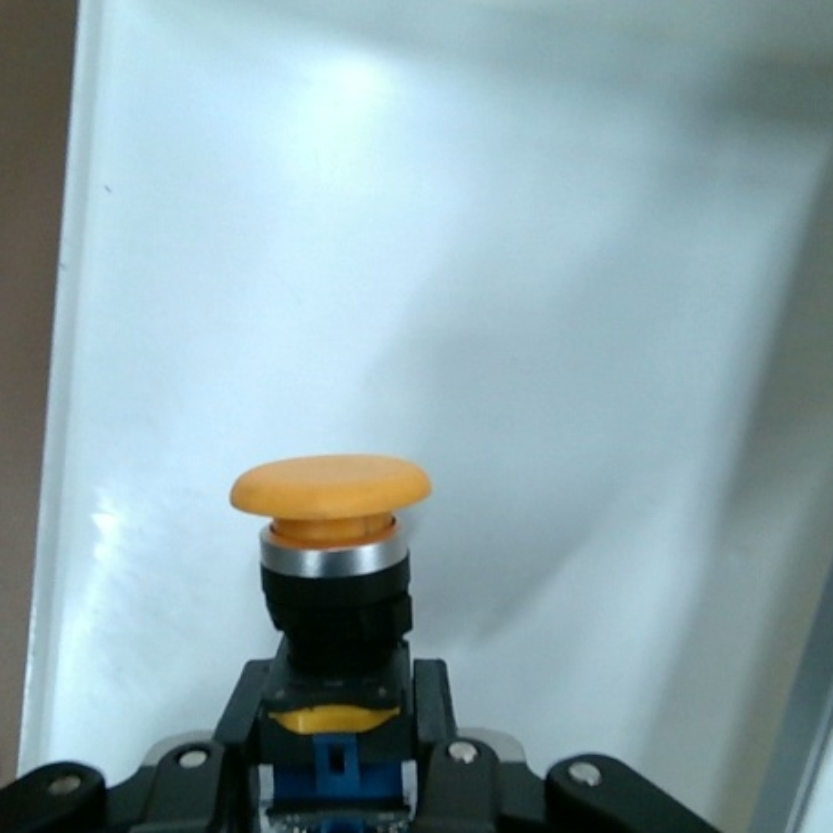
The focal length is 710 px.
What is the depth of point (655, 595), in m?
0.22
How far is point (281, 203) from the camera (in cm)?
19.7
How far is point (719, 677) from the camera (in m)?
0.22
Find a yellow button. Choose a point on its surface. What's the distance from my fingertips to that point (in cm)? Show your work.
Where the fingertips would meet: at (344, 697), depth: about 16.4 cm
Yellow button: at (323, 500), depth: about 13.0 cm
Ahead = object depth - fingertip depth = 13.0 - 16.4 = -3.4 cm
Right of the fingertips: about -0.2 cm
Down from the fingertips: about -4.9 cm
Total distance = sqrt(ahead^2 + right^2 + down^2) = sqrt((-3.4)^2 + (-0.2)^2 + (-4.9)^2) = 6.0 cm
